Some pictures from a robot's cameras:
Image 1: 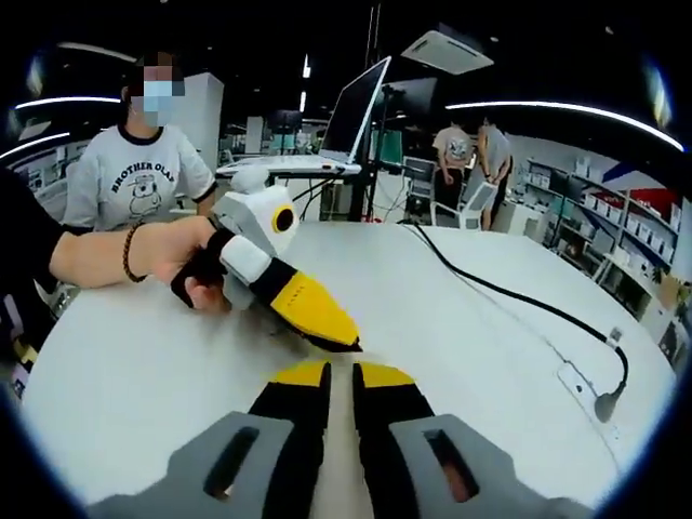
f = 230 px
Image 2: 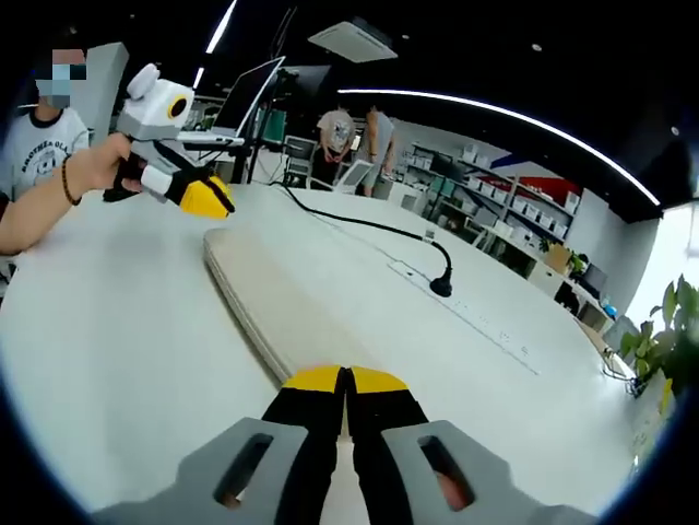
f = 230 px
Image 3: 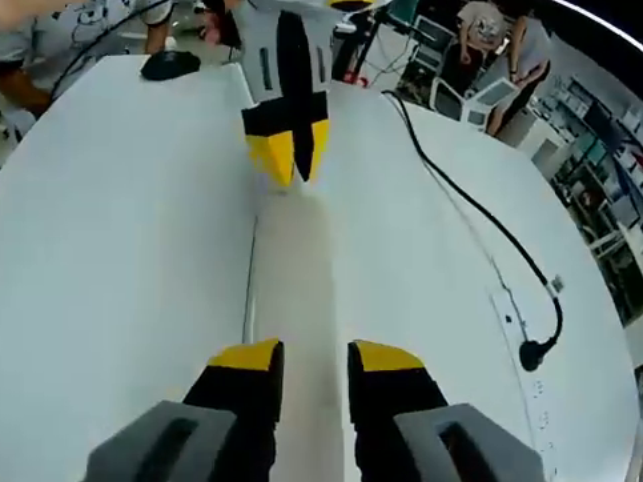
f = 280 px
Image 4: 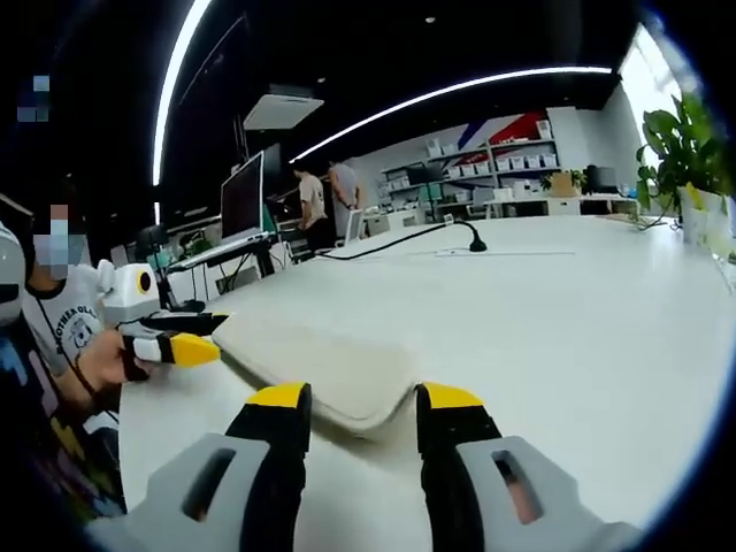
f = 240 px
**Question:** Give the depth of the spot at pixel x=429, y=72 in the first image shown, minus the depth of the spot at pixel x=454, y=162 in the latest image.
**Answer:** -1.82 m

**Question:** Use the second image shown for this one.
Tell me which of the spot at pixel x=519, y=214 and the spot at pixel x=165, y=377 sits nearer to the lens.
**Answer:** the spot at pixel x=165, y=377

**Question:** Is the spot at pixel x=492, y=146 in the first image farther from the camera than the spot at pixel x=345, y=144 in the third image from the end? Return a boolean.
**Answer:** false

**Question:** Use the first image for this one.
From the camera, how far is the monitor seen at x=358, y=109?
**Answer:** 0.40 m

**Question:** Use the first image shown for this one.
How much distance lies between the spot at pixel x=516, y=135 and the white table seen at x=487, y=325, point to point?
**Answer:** 5.66 m

